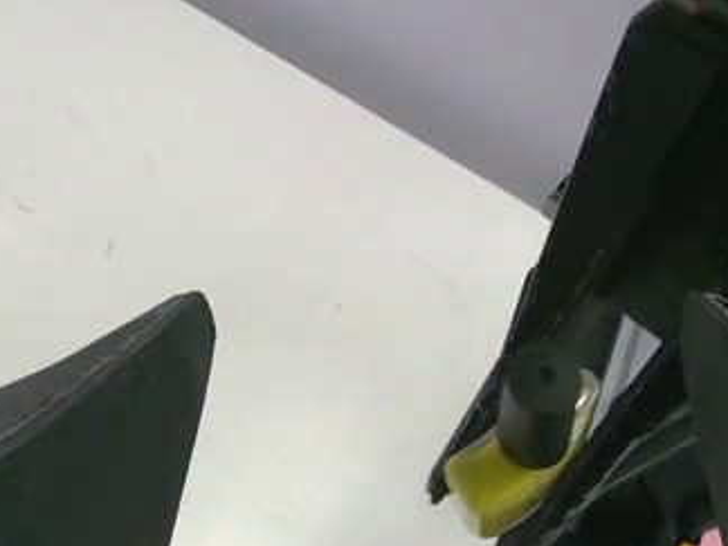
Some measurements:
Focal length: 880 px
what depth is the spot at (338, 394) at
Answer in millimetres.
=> 653 millimetres
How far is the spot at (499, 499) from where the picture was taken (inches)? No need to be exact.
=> 8 inches
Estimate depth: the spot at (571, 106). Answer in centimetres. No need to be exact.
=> 80 centimetres
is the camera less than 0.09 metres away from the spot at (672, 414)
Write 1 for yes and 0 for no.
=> 0
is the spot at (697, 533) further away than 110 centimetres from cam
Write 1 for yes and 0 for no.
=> 0
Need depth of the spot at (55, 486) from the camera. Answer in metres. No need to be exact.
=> 0.10 metres
